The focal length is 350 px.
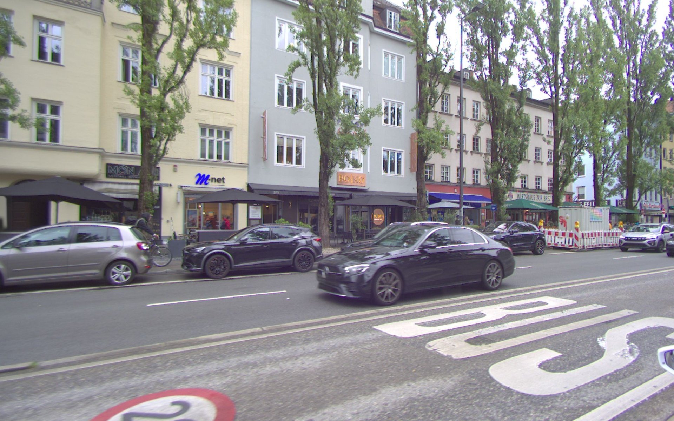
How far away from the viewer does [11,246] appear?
25.7 ft

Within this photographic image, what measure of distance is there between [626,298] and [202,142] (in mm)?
20797

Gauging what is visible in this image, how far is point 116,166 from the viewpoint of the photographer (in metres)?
18.3

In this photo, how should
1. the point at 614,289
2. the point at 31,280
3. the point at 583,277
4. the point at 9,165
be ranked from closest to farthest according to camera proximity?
the point at 614,289, the point at 583,277, the point at 31,280, the point at 9,165

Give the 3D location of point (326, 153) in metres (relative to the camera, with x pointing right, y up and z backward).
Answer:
(-0.64, 2.97, -17.80)

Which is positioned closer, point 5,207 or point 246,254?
point 246,254

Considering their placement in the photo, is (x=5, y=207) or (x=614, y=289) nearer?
(x=614, y=289)

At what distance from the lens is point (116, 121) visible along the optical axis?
18647 millimetres

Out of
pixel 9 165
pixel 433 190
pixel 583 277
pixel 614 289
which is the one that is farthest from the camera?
pixel 433 190

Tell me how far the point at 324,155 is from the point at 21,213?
15.1 metres

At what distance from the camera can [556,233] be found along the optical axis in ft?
70.3

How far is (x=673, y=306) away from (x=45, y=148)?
22.5m

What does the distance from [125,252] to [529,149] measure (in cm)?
3823

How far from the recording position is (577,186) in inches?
1903

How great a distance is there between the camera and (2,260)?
770 centimetres

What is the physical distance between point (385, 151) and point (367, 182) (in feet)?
10.5

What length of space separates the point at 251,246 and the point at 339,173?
14552mm

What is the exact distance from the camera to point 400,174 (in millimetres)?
27911

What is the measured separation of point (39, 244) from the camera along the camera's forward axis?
26.6 feet

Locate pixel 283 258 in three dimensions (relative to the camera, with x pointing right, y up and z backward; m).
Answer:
(-1.77, -1.36, -10.84)

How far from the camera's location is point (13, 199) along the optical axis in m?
16.8

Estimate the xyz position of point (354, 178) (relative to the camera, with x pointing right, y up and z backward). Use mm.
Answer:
(1080, 2422, -24774)

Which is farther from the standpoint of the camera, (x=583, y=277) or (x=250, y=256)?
(x=250, y=256)
